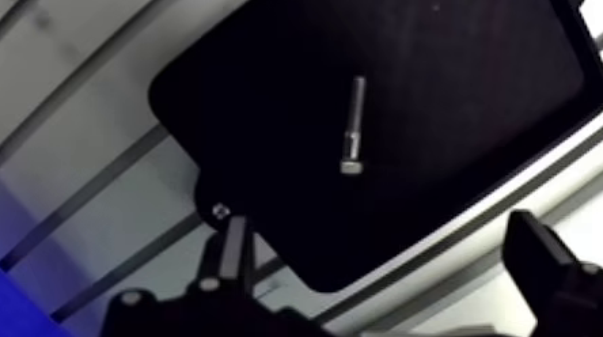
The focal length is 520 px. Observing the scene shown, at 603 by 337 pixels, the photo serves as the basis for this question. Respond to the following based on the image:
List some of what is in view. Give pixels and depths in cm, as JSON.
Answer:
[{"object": "black tray", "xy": [466, 29], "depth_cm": 24.1}]

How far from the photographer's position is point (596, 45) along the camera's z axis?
0.758 feet

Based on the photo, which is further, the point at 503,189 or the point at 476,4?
the point at 503,189

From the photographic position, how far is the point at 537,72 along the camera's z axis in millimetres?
250

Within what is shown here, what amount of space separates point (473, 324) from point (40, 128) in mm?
284

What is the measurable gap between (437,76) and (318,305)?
15.2 cm

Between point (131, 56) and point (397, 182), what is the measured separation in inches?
5.93

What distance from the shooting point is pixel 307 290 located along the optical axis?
0.304m

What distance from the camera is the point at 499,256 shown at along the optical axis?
295 mm

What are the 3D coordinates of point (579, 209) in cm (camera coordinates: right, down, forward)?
(16.8, 2.5, 28.2)

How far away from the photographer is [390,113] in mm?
256

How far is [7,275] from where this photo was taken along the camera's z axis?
11.61 inches

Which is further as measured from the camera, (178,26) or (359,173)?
(359,173)

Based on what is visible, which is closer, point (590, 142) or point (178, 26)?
point (178, 26)

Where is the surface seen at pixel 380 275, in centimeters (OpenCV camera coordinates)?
(4.7, 6.3, 30.2)

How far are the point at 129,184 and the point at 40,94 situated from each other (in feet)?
0.229

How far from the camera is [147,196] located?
276 millimetres

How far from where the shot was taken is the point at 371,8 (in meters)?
0.236
